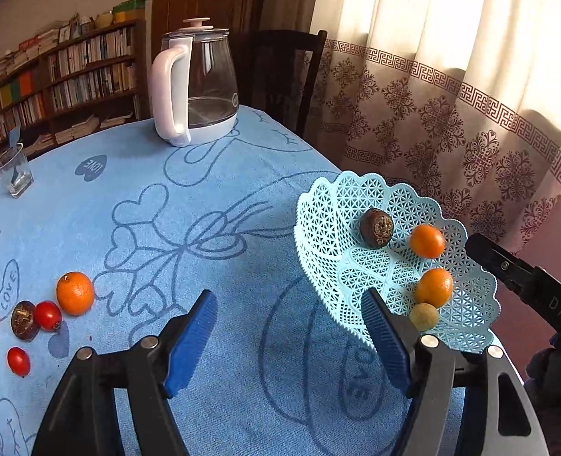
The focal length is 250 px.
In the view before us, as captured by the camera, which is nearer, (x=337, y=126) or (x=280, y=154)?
(x=280, y=154)

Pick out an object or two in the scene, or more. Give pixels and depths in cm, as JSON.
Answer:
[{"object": "basket", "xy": [319, 212], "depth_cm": 23.0}, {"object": "small tan fruit", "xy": [424, 316], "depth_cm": 17.3}, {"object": "dark brown fruit", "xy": [377, 227], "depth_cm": 23.8}]

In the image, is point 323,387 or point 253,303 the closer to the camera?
point 323,387

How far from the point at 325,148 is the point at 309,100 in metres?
0.248

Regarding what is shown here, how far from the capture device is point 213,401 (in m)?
0.135

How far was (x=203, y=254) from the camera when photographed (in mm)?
221

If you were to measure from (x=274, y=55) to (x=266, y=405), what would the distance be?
1.290 metres

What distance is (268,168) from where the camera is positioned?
32.7cm

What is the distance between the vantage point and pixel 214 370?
0.499ft

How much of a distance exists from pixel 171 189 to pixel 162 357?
24.7 cm

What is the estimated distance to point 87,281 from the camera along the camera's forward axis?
0.161 meters

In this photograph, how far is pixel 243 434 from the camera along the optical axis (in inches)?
4.82

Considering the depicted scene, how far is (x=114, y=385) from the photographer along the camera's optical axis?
0.055 m

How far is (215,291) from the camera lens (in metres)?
0.197

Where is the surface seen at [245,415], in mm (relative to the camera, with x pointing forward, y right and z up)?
(132, -26, -128)

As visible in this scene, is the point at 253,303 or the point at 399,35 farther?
the point at 399,35

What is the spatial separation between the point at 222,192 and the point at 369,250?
0.178 m

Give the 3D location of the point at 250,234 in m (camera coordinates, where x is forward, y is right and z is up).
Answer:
(0.246, -0.030, -0.006)
